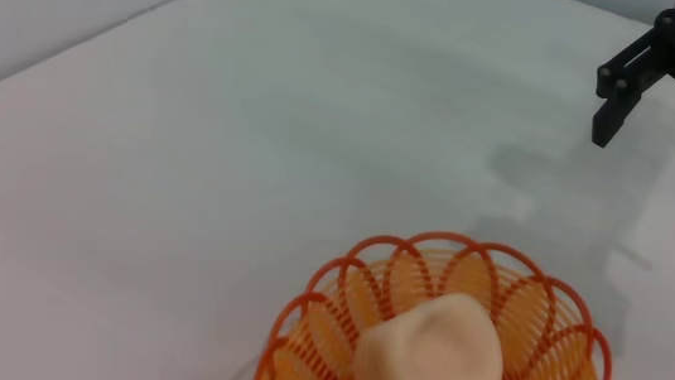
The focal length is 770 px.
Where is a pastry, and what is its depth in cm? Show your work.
Location: (429, 344)
Edges: (360, 337), (497, 337)
Apparent size = 497 - 360 = 137 px
Real size ≈ 5.9 cm
Depth = focal length × real size / apparent size = 770 × 5.9 / 137 = 33.2 cm
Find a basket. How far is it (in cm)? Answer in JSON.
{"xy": [520, 317], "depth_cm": 36.7}
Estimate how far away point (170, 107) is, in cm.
50.7
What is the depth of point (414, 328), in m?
0.31
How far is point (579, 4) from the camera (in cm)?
86.0
